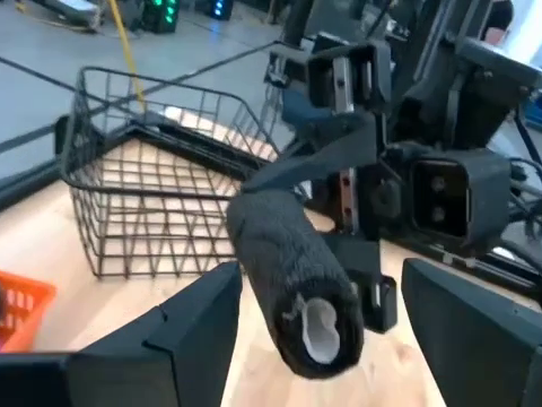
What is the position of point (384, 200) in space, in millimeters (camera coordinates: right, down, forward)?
(72, -2, 228)

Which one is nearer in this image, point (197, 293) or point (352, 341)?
point (197, 293)

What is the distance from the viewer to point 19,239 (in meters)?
0.38

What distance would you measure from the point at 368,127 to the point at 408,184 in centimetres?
5.0

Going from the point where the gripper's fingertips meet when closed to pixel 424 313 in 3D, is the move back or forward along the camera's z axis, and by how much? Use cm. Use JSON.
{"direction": "back", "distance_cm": 1.9}

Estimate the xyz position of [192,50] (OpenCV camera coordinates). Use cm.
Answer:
(-87.1, -170.9, 413.6)

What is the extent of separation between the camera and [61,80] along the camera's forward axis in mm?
2600

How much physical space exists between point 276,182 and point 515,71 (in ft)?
0.57

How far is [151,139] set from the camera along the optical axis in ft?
1.97

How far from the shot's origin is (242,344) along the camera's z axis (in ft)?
1.15

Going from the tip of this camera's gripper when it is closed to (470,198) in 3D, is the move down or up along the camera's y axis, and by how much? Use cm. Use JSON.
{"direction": "up", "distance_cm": 2.3}

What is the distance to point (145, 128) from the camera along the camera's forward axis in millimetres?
608

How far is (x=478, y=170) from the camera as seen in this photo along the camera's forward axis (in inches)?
7.58

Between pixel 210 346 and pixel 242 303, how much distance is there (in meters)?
0.32

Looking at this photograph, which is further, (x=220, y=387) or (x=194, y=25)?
(x=194, y=25)

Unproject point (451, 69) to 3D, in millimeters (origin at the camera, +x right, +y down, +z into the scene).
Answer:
(124, -92, 245)

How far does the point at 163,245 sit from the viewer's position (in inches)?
16.78

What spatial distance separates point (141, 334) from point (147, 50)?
13.424 feet

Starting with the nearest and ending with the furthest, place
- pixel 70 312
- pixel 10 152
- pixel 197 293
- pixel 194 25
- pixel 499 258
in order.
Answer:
pixel 197 293 → pixel 70 312 → pixel 499 258 → pixel 10 152 → pixel 194 25

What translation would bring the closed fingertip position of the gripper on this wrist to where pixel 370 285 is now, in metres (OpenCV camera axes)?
(0.048, 0.031, 0.119)

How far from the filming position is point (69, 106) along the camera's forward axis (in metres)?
2.35

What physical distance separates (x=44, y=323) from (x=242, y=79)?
379.4cm

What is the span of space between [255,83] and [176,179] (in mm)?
3551

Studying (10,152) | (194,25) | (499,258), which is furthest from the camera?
(194,25)

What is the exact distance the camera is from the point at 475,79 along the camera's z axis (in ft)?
0.77

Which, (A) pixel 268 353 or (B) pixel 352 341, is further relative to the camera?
(A) pixel 268 353

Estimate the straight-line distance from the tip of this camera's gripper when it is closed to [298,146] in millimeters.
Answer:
131
